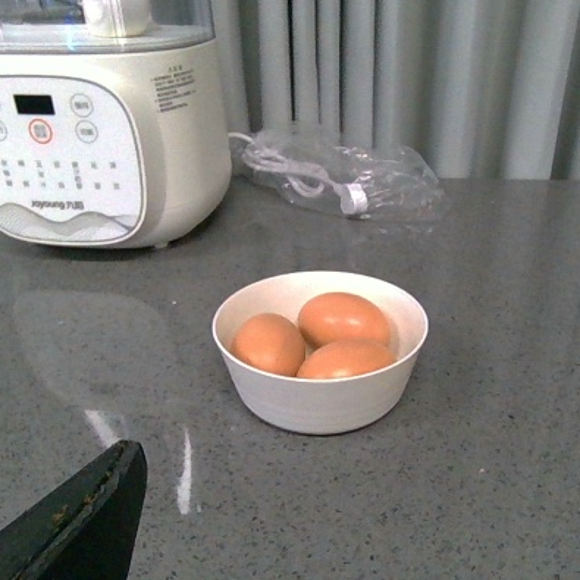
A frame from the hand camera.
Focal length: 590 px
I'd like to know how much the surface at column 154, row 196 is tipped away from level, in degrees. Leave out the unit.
85
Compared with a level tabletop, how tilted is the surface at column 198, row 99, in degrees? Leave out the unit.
89
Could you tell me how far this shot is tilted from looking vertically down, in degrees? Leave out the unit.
63
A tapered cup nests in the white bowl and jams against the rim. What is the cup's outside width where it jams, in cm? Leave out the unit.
11
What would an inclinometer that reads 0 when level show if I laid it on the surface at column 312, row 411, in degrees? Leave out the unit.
75
